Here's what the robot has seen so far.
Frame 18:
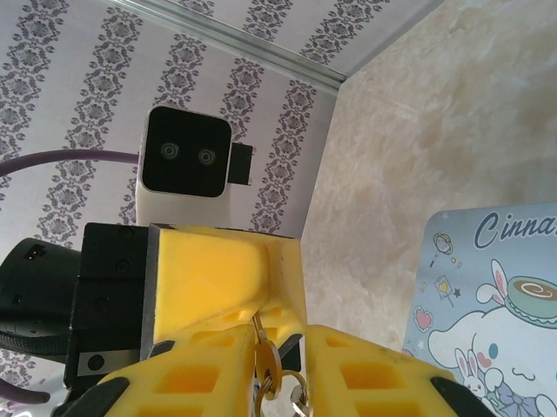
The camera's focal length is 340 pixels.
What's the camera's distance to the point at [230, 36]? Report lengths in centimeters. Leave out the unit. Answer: 73.7
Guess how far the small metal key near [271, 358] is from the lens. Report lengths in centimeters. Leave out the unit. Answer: 9.0
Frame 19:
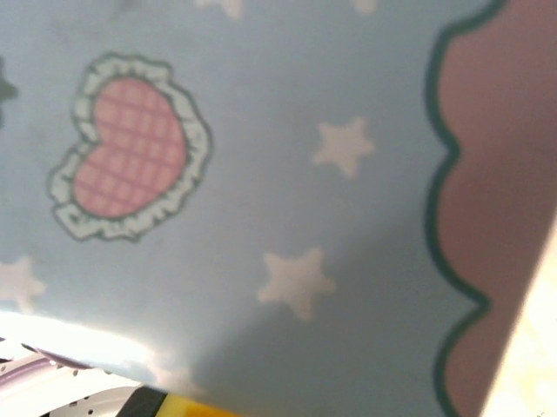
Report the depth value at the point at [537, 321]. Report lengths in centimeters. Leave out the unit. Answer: 13.0
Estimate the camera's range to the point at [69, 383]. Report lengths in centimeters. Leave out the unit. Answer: 31.2
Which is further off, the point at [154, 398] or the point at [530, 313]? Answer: point at [530, 313]
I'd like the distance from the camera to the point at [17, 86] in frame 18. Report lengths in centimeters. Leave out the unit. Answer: 64.1
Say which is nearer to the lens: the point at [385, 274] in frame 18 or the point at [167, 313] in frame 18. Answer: point at [167, 313] in frame 18
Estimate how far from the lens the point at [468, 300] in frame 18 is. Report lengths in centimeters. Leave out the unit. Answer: 20.8
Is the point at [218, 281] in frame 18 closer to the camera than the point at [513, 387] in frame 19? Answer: yes
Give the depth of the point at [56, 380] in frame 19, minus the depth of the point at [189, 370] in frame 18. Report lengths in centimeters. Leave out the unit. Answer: 24.1
